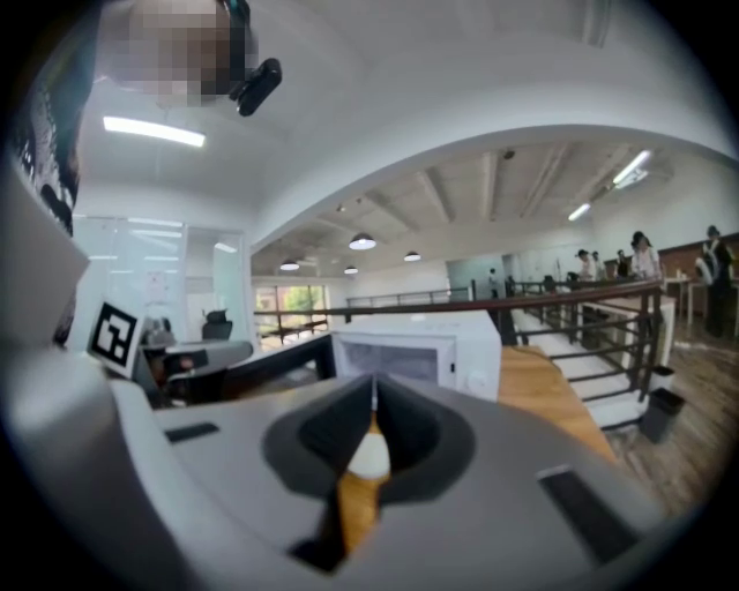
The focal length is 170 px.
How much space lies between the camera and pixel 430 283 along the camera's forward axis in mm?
5127

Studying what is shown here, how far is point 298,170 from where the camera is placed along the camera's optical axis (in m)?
1.939

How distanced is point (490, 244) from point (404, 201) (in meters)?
2.655

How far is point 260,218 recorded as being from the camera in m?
2.564

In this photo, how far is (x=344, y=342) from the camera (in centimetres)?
48.1

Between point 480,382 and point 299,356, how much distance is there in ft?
1.267

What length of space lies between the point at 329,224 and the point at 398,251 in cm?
235.4

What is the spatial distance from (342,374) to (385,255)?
5561mm

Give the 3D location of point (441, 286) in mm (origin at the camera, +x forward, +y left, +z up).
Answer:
(4959, -2048, 123)

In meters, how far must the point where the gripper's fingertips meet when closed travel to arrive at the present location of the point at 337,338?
0.395

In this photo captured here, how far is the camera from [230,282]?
2.459 meters

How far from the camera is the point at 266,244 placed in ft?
8.633

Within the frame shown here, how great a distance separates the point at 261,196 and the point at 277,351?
3.412 metres

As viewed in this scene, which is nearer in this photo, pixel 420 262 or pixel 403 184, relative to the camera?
pixel 403 184

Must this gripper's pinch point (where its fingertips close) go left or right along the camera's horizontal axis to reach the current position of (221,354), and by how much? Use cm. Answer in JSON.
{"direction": "left", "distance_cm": 15.1}

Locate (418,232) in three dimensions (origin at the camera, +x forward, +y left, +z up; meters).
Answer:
(5.267, -1.455, 1.858)

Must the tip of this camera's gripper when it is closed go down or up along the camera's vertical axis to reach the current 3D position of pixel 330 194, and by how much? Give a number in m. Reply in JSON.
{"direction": "up", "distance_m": 1.019}

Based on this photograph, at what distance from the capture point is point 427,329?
391mm

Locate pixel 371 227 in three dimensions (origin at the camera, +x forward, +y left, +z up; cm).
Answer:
(517.5, 4.7, 194.6)

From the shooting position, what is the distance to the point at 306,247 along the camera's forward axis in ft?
17.778

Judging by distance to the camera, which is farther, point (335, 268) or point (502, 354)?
point (335, 268)

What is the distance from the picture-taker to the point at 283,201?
6.961 ft

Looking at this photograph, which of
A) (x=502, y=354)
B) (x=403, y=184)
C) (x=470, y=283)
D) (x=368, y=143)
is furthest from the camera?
(x=470, y=283)

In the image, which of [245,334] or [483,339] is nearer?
[483,339]

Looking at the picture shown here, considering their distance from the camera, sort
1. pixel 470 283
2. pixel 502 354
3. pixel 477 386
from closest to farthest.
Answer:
1. pixel 477 386
2. pixel 502 354
3. pixel 470 283

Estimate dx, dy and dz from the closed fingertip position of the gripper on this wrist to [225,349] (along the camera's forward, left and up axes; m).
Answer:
(0.039, 0.147, -0.008)

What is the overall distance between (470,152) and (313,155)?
178.2 centimetres
